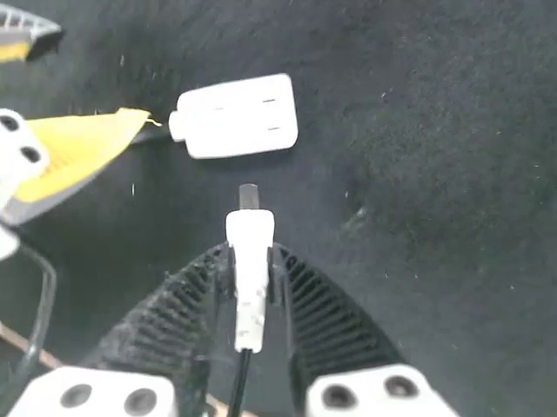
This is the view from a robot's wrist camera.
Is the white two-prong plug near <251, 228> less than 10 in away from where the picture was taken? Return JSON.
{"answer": true}
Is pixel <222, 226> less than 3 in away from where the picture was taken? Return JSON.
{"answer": false}
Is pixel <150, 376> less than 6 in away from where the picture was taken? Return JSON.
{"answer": true}
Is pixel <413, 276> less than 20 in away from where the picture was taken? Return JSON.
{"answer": true}
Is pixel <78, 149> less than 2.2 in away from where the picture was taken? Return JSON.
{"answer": false}
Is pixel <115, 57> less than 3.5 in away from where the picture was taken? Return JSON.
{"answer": false}
